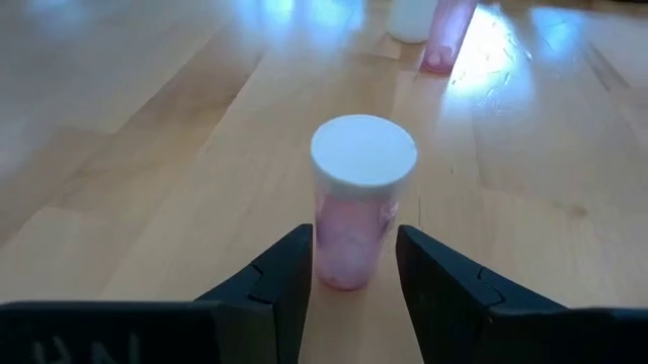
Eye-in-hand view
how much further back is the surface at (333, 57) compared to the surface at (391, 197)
5.9 in

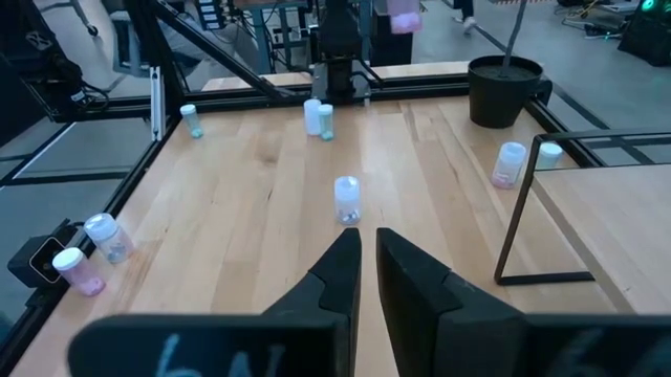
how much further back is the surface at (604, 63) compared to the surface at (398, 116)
88.9 in

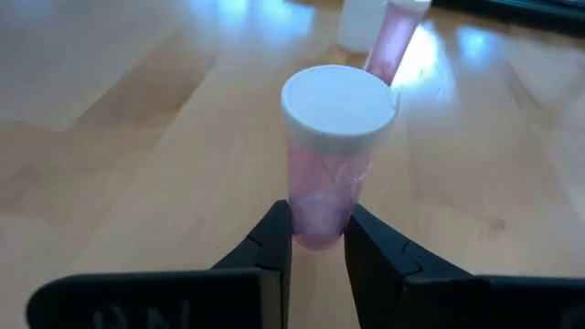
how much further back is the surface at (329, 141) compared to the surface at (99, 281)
1.2 in

